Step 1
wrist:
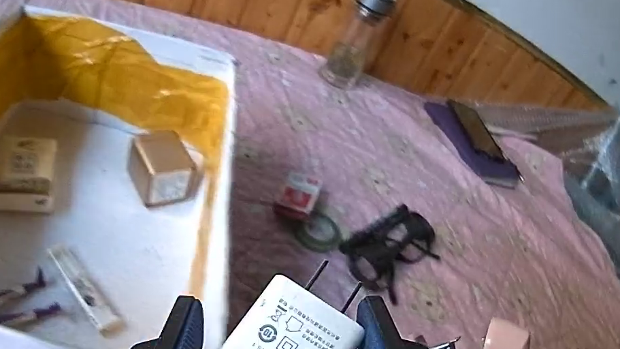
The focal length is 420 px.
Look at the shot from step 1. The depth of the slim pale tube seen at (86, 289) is 11.2 inches.
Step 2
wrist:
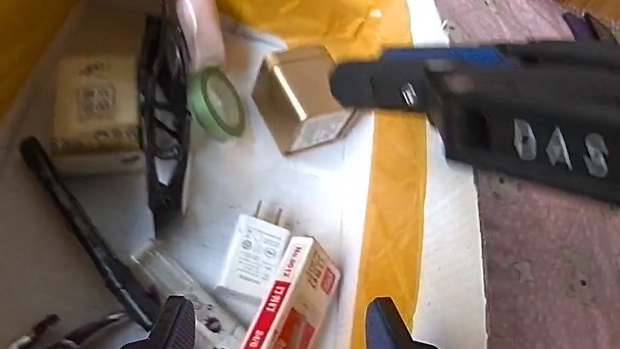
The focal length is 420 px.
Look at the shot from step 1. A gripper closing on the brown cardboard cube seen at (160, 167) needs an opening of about 2.3 inches.
